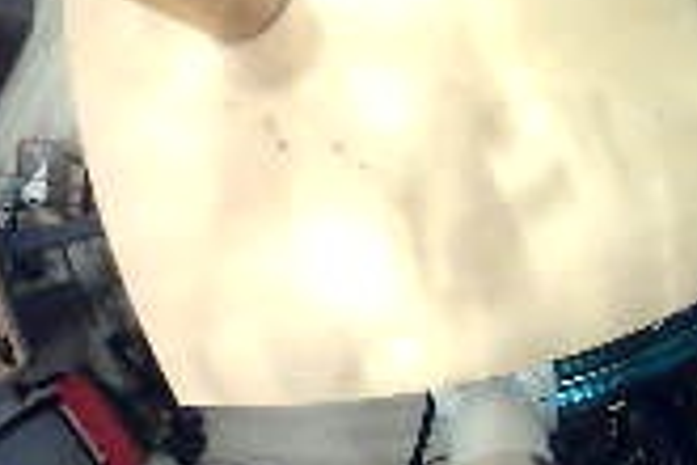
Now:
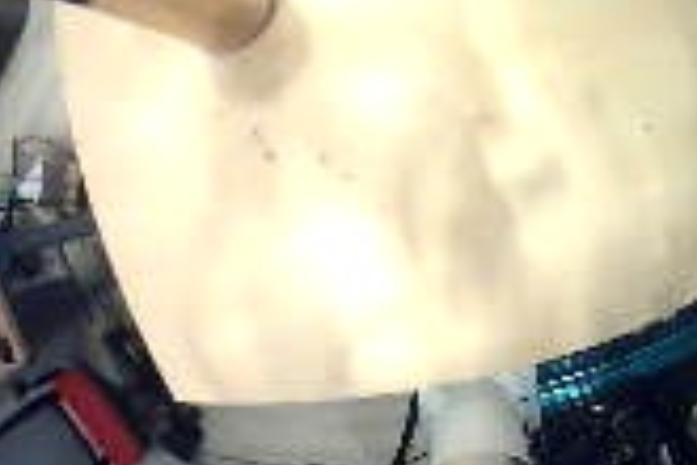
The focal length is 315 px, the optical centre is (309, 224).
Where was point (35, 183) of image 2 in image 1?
[40, 184]
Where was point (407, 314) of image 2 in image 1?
[418, 313]
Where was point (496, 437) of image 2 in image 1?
[518, 436]
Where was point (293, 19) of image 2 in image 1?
[305, 10]
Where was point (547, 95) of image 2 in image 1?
[558, 88]
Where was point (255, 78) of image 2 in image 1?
[266, 69]
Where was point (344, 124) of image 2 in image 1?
[355, 118]
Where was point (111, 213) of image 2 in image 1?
[117, 211]
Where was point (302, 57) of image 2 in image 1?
[313, 49]
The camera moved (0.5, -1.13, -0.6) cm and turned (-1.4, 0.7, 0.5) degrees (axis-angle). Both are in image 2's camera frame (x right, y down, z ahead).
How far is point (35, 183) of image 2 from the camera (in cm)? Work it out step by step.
In image 1: (40, 184)
Lens distortion: too large to triangulate
Depth ≈ 134.9 cm
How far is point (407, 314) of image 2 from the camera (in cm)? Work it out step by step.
In image 1: (418, 313)
Lens distortion: small
With the camera's turn undone = (418, 313) rotated by (1.4, -0.7, -0.5) degrees = (414, 303)
Disparity in y = 303 − 314 = -11 px
Pixels from centre = 303 − 224 = 79 px
Depth = (focal length × move down − pixels from centre × move ahead) ÷ disparity = (315 × (-1.13) − 79 × (-0.6)) ÷ (-11) = (-355.95 − (-47.4)) ÷ (-11) = -308.55 ÷ (-11) = 28.1 cm
